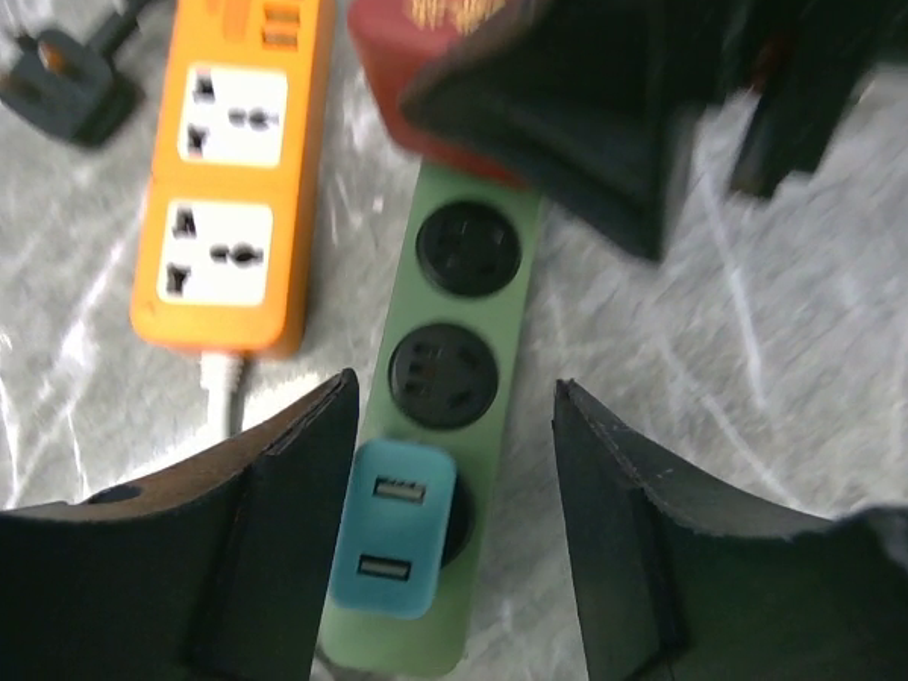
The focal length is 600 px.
jaw tip to the green socket strip seen at (x=367, y=642) distance - 8.8 centimetres
the teal USB plug seen at (x=387, y=558) horizontal side vs hand - left
camera-to-teal USB plug seen at (x=387, y=558) distance - 15.1 centimetres
